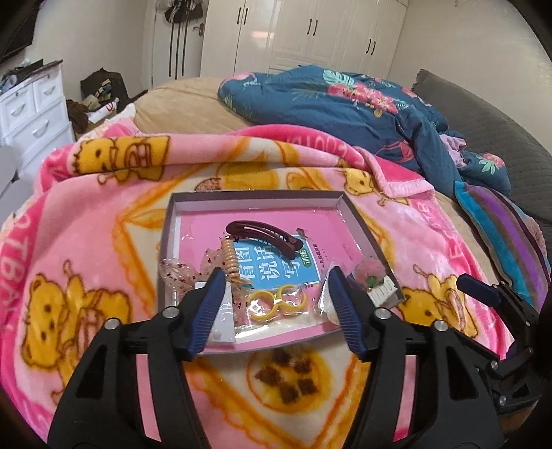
Query: depth from camera for point column 114, row 200
(Unit: m) Just the number.
Result: 0.298
Query: Is point column 342, row 147 farther from the camera than point column 263, row 182, or is it the other way around?
Result: point column 342, row 147
Query: Okay, how far behind point column 298, row 321 does point column 185, row 53 sit? (Unit: m) Just the number.
Result: 1.801
Query: Find the real distance, not the image one, between point column 185, row 53 and point column 114, row 200. (Unit: m) Just the number.
Result: 2.995
Query: How far into the scene is point column 250, row 352, counting from the camera? (Unit: m) Just the number.
Result: 0.201
Query: For this image, determine the depth of point column 435, row 261. (Unit: m) Just the number.
Result: 0.346
Query: Not the pixel distance, the real one: how far is point column 435, row 261 from point column 298, row 321? (Unit: m) Just the number.
Result: 0.327
